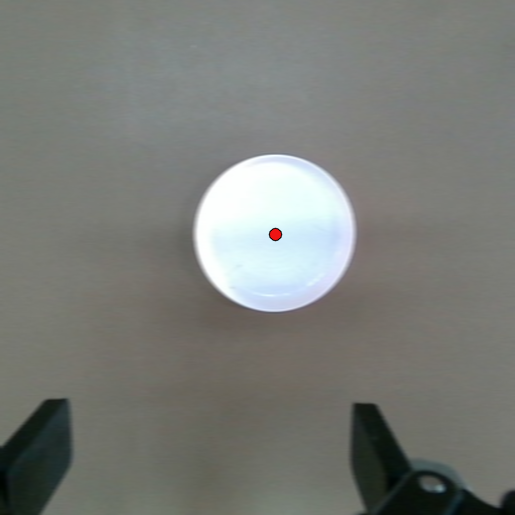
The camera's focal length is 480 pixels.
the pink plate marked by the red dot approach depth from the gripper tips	41 cm
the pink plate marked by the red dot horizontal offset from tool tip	right 5 cm
